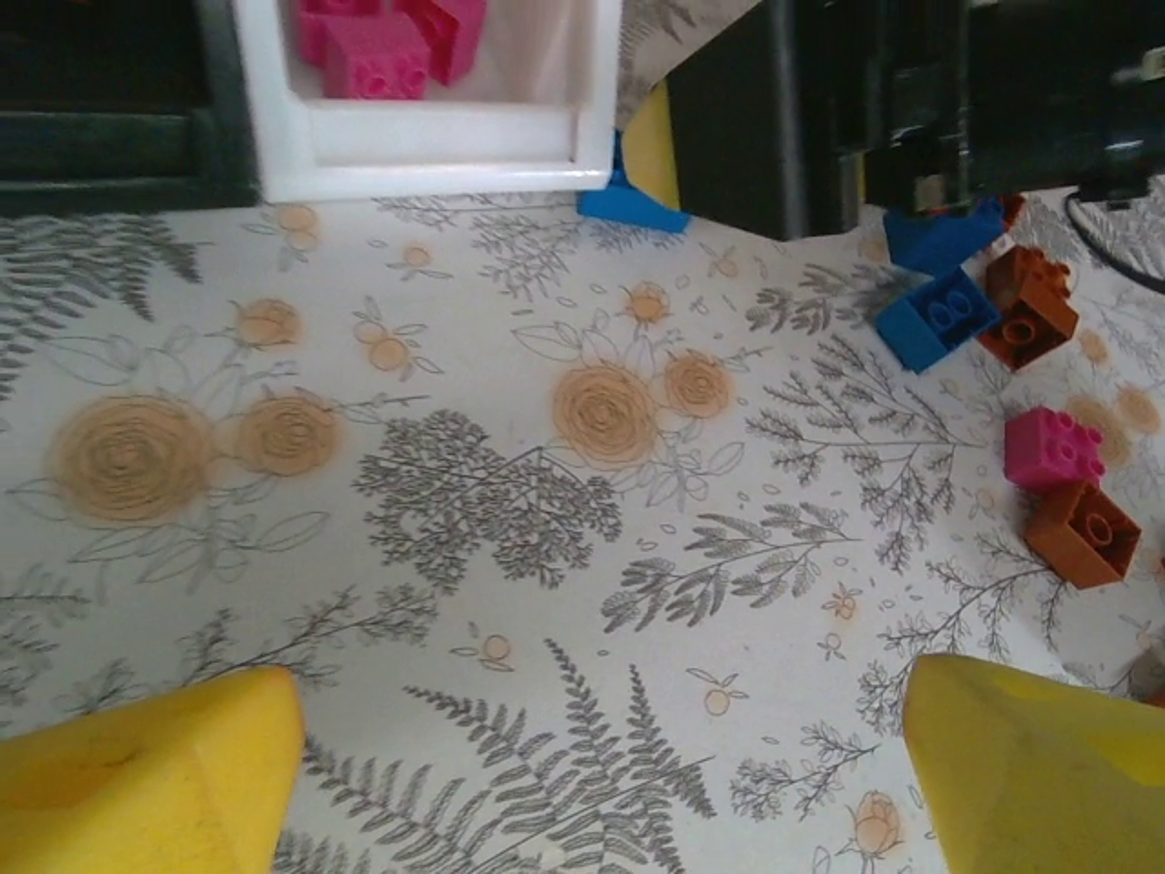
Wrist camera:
### Is the white tray @ (523, 126) positioned on the right or on the left of the blue brick @ (932, 246), as seen in the image?
Left

### which way does the pink brick @ (1049, 450) move in the image to get to the white tray @ (523, 126), up or down?
Up

### Does the white tray @ (523, 126) appear to the left or to the right of the blue lego @ (949, 310) in the frame?
Left

### Is the blue lego @ (949, 310) narrow enough relative to a 59 mm gripper opening? Return a boolean.
True

